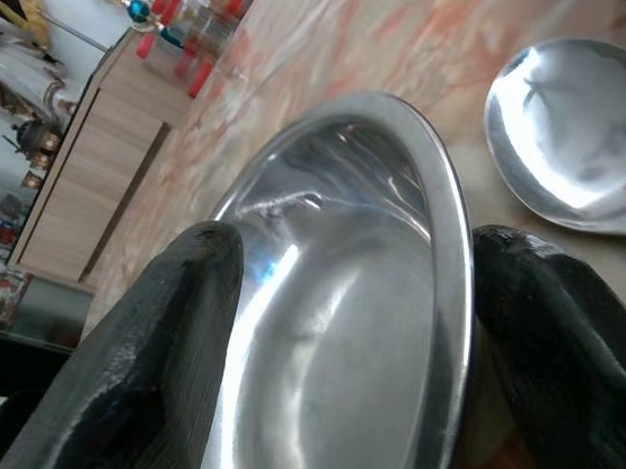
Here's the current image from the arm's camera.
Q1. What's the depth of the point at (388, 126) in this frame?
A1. approximately 122 millimetres

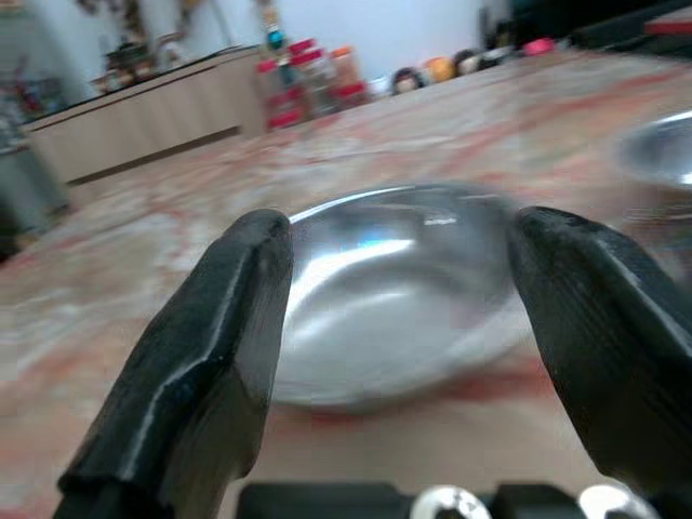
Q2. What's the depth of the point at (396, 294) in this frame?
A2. approximately 244 millimetres

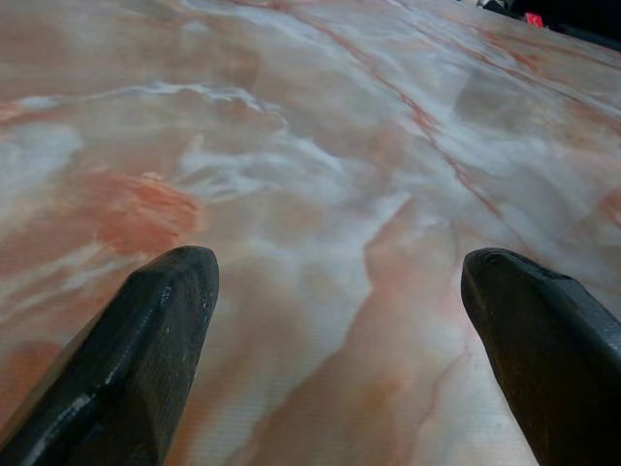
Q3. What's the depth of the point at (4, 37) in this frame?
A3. approximately 213 millimetres

